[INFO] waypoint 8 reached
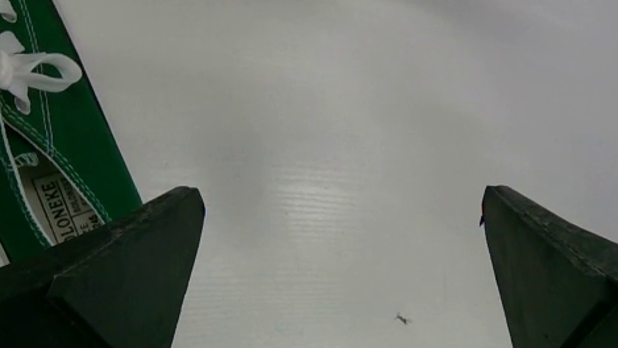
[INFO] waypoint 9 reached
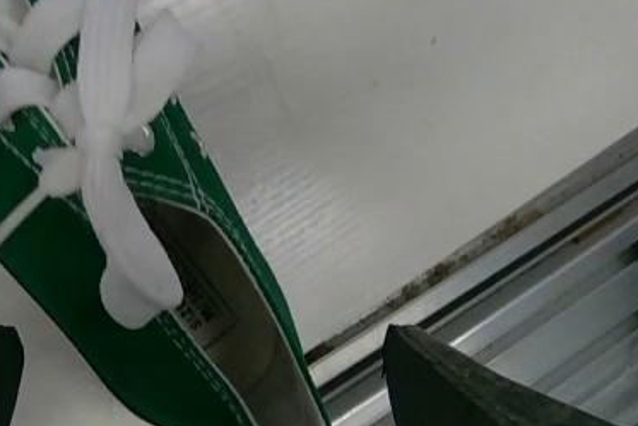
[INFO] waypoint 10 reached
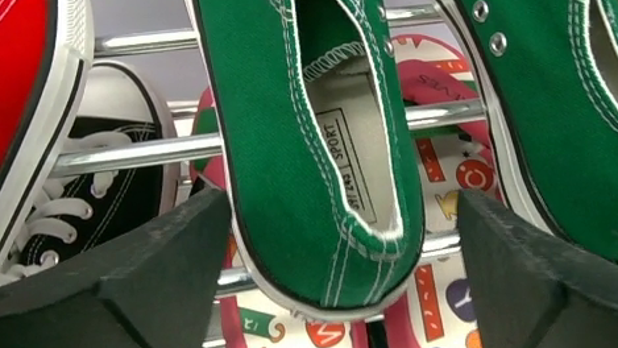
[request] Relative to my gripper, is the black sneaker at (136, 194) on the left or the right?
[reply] It's left for the black sneaker at (136, 194).
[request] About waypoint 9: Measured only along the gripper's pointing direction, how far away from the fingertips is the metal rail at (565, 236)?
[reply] 11.2 cm or so.
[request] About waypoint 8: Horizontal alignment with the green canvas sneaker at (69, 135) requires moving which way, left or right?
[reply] I'd say left.
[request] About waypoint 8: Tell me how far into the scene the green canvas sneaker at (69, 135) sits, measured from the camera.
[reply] Looks like 25.4 cm.
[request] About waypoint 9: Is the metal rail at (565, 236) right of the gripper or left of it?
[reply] Easy: right.
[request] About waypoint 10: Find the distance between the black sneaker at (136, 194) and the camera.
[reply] I'd estimate 32.6 cm.
